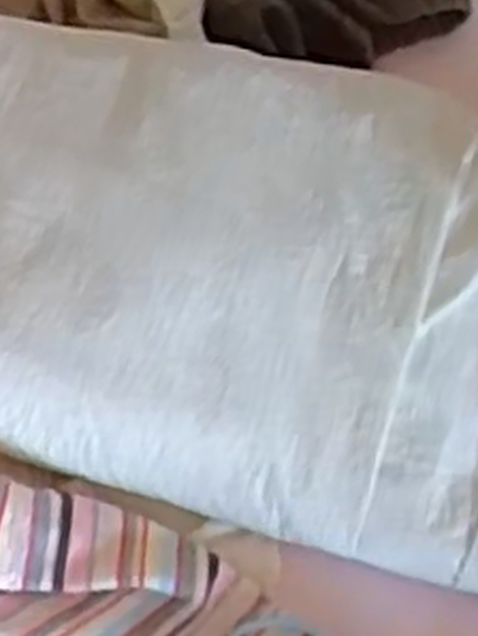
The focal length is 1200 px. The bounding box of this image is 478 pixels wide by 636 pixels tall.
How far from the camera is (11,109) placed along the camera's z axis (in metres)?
0.533

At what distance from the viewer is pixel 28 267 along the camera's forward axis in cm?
50.2

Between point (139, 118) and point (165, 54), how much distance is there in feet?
0.124

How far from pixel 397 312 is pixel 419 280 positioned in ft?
0.055

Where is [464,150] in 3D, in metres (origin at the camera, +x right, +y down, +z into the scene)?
(0.095, -0.071, 0.528)

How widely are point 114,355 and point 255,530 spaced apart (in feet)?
0.307

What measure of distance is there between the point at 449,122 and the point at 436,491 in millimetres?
161

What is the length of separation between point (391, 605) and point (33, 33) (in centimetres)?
30.1

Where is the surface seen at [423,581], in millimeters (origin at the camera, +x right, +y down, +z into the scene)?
(76, 108, 494)

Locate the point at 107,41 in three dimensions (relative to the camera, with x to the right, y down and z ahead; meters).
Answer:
(-0.060, -0.126, 0.557)

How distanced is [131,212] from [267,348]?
84 mm

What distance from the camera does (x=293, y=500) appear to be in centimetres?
48.9

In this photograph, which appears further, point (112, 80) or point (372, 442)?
point (112, 80)

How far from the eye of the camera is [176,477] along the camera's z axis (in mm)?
490

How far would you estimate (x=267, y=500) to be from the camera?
1.606 ft

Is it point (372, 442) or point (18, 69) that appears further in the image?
point (18, 69)

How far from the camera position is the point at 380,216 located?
51.5 centimetres

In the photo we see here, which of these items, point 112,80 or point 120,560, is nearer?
point 120,560

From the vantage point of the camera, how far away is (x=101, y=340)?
0.488 m

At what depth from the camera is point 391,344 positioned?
0.496m

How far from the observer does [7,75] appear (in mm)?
538
